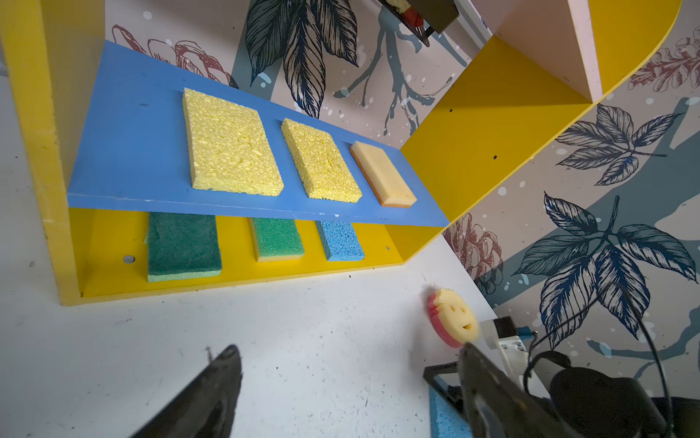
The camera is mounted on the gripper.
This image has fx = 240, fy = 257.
The z-distance from the camera to pixel column 603, row 73 is 32.2 centimeters.
Measured from the camera, the closer of pixel column 506, row 45 and pixel column 531, row 26 is pixel column 531, row 26.
In this photo, of pixel column 599, row 311 and pixel column 198, row 320, the more distant one is pixel column 599, row 311.
Pixel column 103, row 136 sits 18.6 centimeters from the camera.
Pixel column 295, row 265 lies at roughly 37.8 centimeters from the camera.
The distance from pixel column 599, row 311 to pixel column 531, row 26 is 62.1 centimeters.
